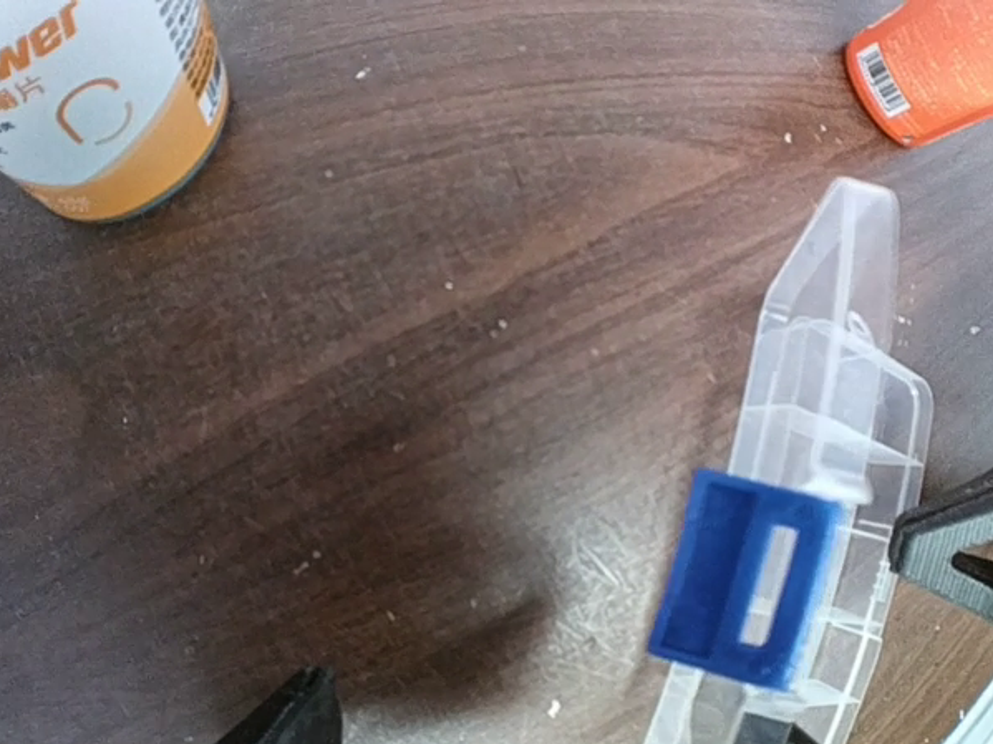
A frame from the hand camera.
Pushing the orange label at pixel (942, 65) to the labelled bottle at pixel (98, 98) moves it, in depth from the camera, closer
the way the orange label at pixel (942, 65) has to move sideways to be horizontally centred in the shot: left.
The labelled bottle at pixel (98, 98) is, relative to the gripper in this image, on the left.
